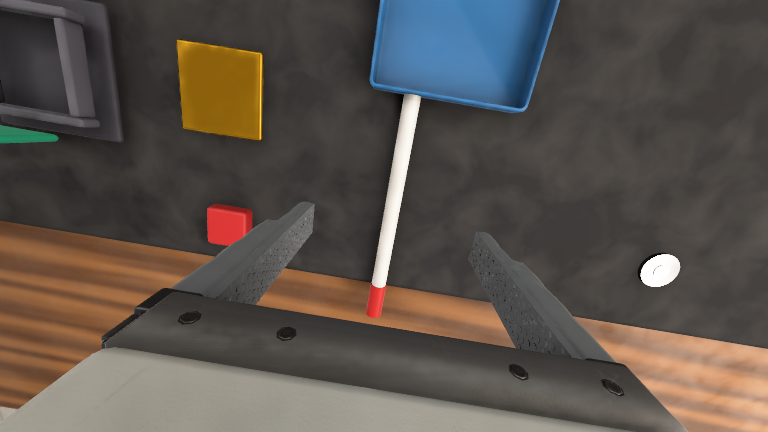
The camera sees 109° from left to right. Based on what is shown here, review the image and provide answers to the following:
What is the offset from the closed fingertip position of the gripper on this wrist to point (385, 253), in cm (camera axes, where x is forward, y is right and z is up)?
(8.5, -0.5, -2.8)

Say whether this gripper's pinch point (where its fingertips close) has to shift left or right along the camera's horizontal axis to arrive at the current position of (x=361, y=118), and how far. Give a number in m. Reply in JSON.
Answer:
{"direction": "left", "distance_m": 0.029}

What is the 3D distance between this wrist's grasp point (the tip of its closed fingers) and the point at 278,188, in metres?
0.152

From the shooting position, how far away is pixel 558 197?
0.283 metres

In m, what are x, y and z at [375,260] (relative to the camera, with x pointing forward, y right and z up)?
(0.314, -0.010, -0.051)

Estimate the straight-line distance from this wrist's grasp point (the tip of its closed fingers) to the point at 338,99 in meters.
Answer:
0.145

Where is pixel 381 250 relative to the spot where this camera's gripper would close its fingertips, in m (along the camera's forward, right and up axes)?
(0.085, -0.009, -0.025)

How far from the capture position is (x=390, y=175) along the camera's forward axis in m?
0.273

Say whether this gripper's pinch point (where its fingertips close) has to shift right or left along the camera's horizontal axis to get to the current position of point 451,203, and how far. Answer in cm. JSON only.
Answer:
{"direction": "right", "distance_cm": 6.5}

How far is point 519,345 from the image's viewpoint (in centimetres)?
12.4

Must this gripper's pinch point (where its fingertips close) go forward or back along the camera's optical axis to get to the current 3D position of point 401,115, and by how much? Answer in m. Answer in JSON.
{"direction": "forward", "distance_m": 0.047}

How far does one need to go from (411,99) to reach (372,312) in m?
0.229

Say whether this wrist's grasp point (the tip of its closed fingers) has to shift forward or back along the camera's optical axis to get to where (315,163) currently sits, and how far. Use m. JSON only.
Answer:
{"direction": "forward", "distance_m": 0.075}

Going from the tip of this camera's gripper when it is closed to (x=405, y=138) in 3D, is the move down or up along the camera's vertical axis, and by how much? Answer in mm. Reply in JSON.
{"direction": "up", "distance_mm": 84}

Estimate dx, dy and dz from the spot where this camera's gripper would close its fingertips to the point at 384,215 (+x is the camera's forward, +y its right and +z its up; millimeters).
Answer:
(76, -6, 12)

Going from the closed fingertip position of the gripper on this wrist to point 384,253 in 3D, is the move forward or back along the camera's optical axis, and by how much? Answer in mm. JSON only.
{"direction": "forward", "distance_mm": 85}

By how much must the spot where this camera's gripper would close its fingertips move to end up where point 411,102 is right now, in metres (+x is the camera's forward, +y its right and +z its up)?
(0.039, 0.018, 0.114)

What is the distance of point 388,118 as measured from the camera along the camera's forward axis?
10.51 inches
